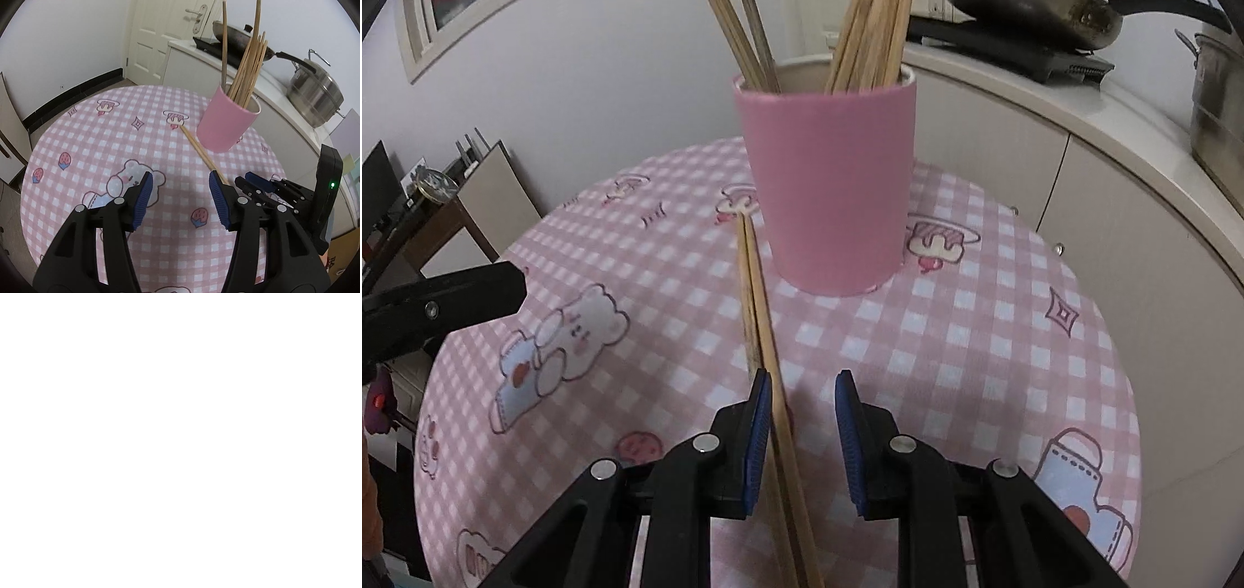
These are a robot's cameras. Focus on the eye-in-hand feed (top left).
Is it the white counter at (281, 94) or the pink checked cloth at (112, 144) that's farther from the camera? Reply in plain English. I'd go with the white counter.
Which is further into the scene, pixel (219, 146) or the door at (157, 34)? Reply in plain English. Looks like the door at (157, 34).
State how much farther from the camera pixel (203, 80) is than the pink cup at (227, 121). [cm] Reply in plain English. Pixel (203, 80) sits 27.4 centimetres further back.
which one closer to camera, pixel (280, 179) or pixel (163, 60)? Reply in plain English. Pixel (280, 179) is closest.
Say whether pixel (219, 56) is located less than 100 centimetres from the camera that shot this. yes
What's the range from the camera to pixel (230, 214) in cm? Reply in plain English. 7.1 centimetres, roughly.
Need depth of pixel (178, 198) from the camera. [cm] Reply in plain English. Its depth is about 18.7 centimetres.
